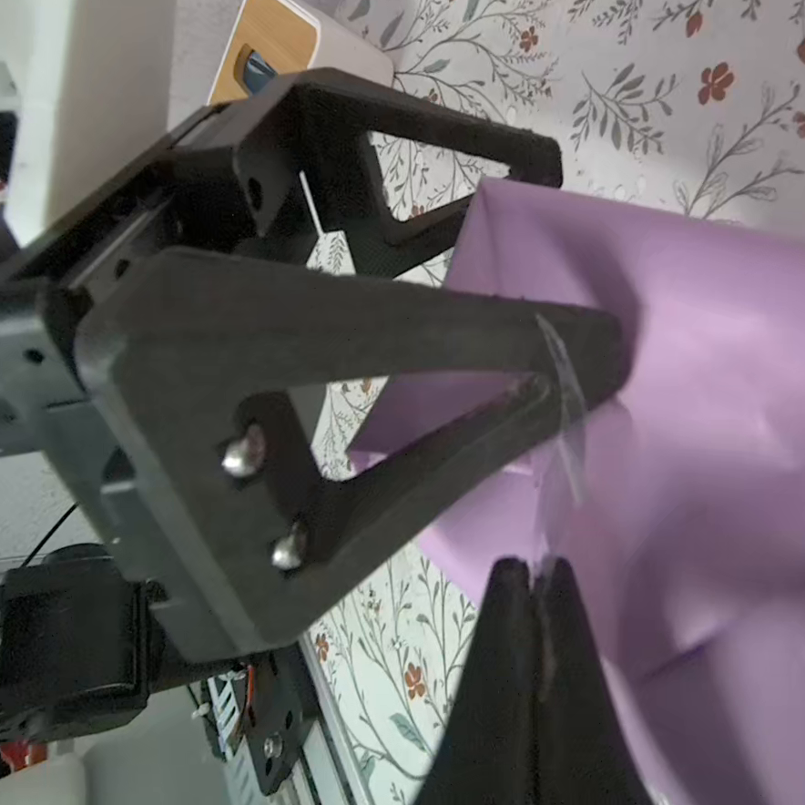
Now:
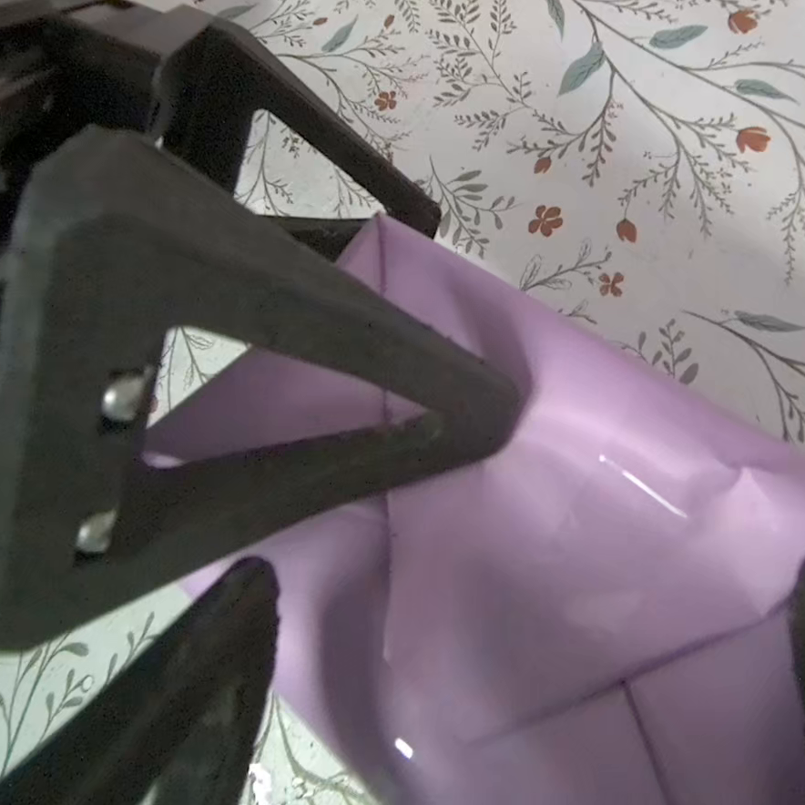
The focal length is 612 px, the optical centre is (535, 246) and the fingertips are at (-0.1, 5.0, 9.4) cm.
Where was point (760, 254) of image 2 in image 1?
out of view
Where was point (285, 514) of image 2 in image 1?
[444, 496]
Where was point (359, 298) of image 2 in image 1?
[404, 302]
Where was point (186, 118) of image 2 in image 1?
[322, 170]
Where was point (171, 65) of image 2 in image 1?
[252, 146]
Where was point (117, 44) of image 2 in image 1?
[200, 155]
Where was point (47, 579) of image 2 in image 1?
[271, 593]
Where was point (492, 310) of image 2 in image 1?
[592, 240]
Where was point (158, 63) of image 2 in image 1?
[233, 154]
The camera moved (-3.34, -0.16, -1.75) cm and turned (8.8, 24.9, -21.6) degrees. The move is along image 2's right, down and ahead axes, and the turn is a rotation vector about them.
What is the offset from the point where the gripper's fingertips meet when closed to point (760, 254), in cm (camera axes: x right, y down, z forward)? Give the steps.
Same point in image 1: out of view, so can't triangulate
Estimated depth ≈ 26.4 cm
Right of the camera = (x - centre x) · depth / focal length = (760 - 535) · 26.4 / 612 = 9.7 cm
Down from the camera = (y - centre y) · depth / focal length = (254 - 246) · 26.4 / 612 = 0.3 cm
From the fingertips = (right, down, depth) - fingertips = (9.7, 0.3, 26.4) - (-0.1, 5.0, 9.4) = (9.8, -4.7, 17.0) cm
Is that point where the fingertips would close? no
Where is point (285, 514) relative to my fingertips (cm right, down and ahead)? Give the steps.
Same point in image 1: (444, 496)
Lens distortion: small
Corrected for the turn = (444, 496) rotated by (-8.8, -24.9, 21.6) degrees = (-32, 559)
Parallax in x = -32 - 285 = -317 px
Pixels from centre = -32 - 535 = -567 px
Depth = (focal length · move right - pixels from centre · move ahead) / parallax = (612 · (-3.34) - (-567) · (-1.75)) / (-317) = (-2044.08 - 992.25) / (-317) = -3036.33 / (-317) = 9.6 cm
Right of the camera ≈ -3.9 cm
Down from the camera ≈ 3.9 cm
From the fingertips = (right, down, depth) - fingertips = (-3.9, 3.9, 9.6) - (-0.1, 5.0, 9.4) = (-3.8, -1.1, 0.2) cm
Is that point where the fingertips would close? maybe
